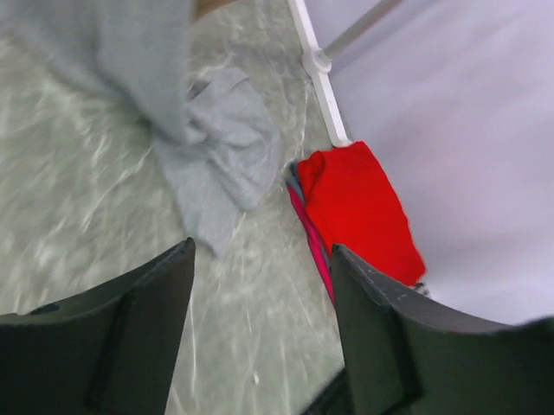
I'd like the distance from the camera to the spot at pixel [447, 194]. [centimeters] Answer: approximately 64 cm
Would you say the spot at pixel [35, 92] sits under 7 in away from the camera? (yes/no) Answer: no
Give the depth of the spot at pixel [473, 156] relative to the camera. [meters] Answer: approximately 0.59 m
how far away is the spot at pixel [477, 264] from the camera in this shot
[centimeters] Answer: approximately 64 cm
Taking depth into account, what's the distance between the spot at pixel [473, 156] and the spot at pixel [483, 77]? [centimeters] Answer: approximately 13 cm
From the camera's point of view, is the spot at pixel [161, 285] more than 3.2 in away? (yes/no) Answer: yes
